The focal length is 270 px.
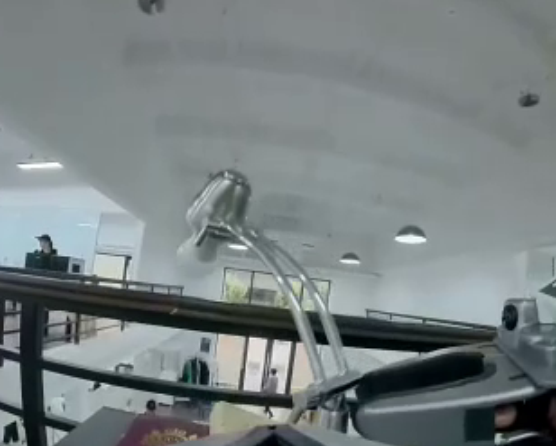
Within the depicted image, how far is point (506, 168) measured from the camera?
398.2cm

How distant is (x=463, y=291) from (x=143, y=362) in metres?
8.56

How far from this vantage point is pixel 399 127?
3913mm

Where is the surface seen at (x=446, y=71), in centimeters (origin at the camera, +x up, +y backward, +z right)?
(182.9, -284.8, 190.0)

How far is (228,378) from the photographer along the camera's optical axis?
7.51 m

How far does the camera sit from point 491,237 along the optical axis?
14.410 feet

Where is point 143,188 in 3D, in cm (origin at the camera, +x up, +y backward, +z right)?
(69.1, -468.0, -237.9)

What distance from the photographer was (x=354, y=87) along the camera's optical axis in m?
3.44

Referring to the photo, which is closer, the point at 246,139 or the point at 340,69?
the point at 340,69

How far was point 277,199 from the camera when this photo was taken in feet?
21.19

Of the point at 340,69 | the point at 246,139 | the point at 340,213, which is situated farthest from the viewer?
the point at 340,213

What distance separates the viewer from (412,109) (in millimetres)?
3551

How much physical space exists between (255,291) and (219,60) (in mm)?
6315

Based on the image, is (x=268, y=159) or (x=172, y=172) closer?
(x=268, y=159)

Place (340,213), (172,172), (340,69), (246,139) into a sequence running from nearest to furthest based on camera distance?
(340,69), (246,139), (172,172), (340,213)

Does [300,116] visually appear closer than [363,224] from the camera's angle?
Yes

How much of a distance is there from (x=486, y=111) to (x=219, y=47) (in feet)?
11.07

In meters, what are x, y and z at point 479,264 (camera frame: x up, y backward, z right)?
(-0.636, -4.808, 4.050)

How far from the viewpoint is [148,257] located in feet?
17.72

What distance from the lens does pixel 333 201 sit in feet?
20.43

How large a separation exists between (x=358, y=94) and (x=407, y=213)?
3458mm

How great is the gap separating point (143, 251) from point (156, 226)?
674mm

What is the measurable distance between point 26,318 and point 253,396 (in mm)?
681
